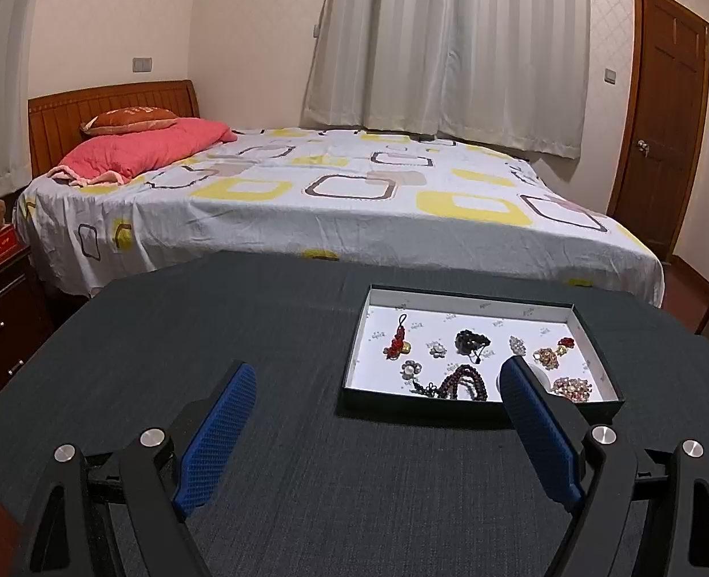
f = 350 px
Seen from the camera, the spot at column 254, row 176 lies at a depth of 980 mm.
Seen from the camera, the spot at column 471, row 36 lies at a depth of 1482 mm.
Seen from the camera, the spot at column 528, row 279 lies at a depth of 661 mm.
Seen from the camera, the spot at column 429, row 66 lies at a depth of 1609 mm.
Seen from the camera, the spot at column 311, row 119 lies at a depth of 1928 mm.
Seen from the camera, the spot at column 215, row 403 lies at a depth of 92 mm.
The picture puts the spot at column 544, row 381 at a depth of 381 mm.
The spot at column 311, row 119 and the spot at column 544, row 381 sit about 1980 mm from each other.
